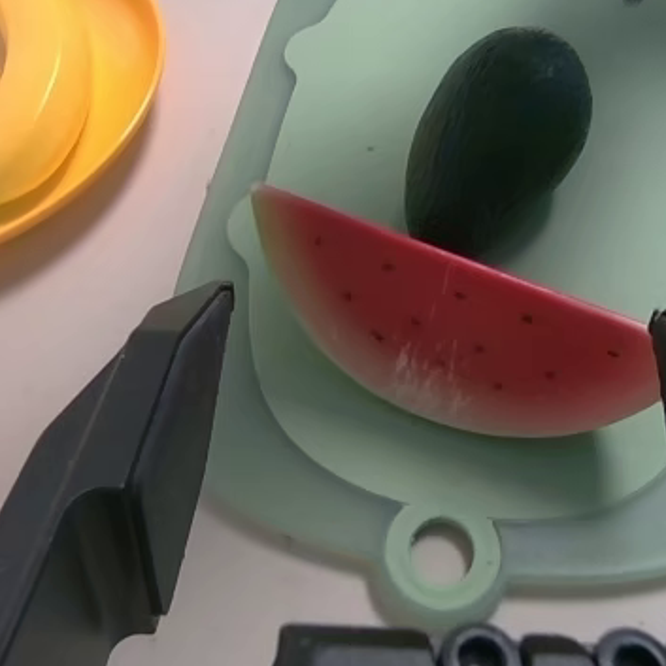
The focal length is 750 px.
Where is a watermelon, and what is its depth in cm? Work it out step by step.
Pixel: (438, 344)
Endpoints: (276, 274), (642, 411)
Size in the image = sqrt((642 - 276)^2 + (411 - 274)^2) = 391 px
Physical size ≈ 11.0 cm
Depth = focal length * physical size / size in the image = 750 * 11.0 / 391 = 21.1 cm
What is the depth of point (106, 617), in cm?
8.6
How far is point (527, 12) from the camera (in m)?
0.350
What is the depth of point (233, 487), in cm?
23.3
